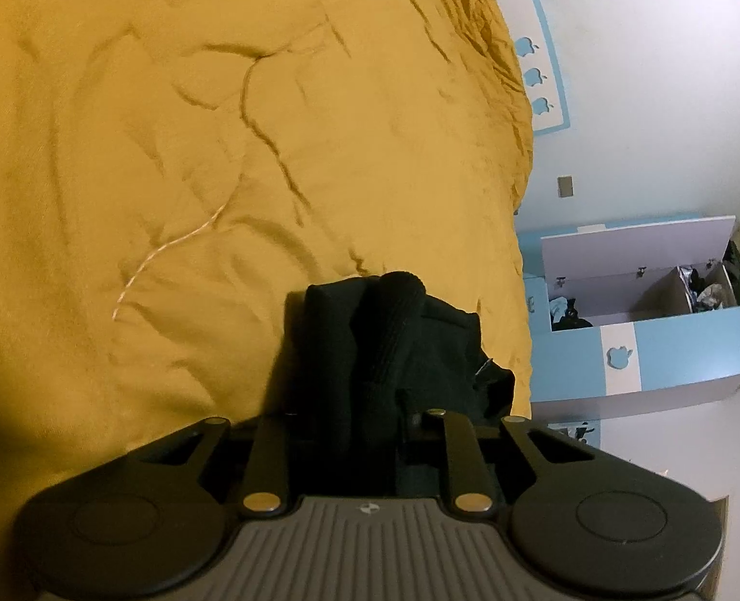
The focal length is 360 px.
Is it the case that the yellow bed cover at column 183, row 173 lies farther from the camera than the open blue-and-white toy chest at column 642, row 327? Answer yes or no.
no

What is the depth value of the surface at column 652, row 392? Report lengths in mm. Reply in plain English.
In this image, the depth of the surface at column 652, row 392 is roughly 1489 mm.

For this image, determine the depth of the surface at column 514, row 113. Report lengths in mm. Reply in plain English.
The surface at column 514, row 113 sits 1325 mm from the camera.

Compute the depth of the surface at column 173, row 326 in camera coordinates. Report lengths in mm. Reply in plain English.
Along the camera's viewing axis, the surface at column 173, row 326 is 82 mm out.

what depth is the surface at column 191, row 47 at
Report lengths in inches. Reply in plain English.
The surface at column 191, row 47 is at a depth of 3.3 in.

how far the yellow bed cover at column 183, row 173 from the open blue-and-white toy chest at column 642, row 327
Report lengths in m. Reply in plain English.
The open blue-and-white toy chest at column 642, row 327 lies at a distance from the yellow bed cover at column 183, row 173 of about 2.206 m.

